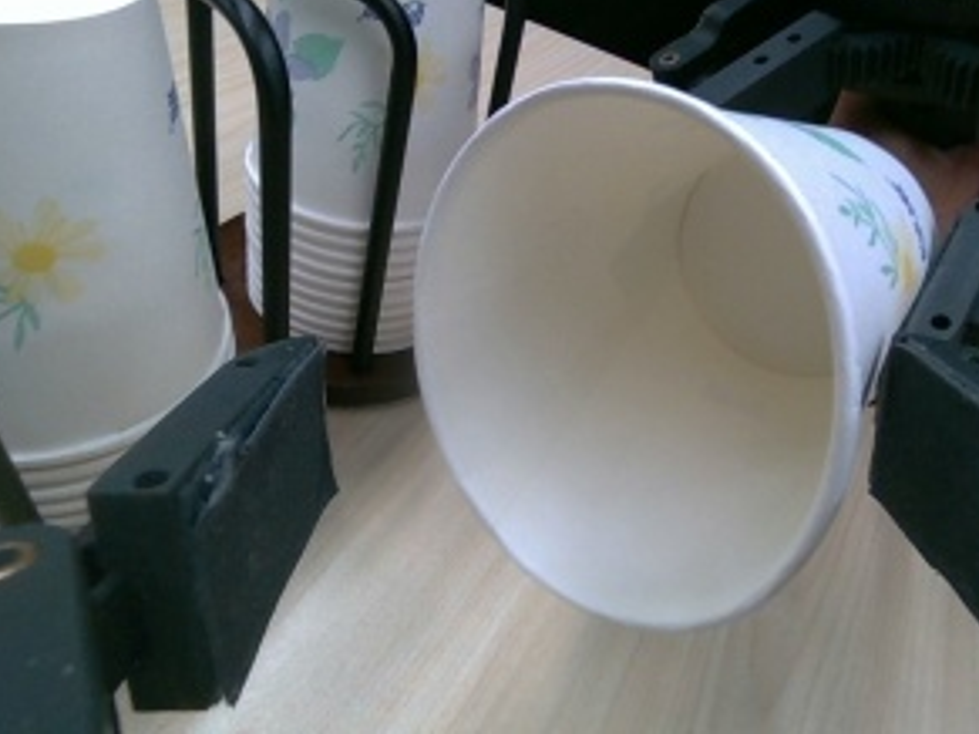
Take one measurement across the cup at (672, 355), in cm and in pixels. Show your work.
True size ≈ 6.8 cm
Edges: (422, 266), (862, 423)
Apparent size = √((862 - 422)² + (423 - 266)²) = 467 px
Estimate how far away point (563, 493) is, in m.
0.123
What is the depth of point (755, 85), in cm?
16.6
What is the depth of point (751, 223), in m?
0.140
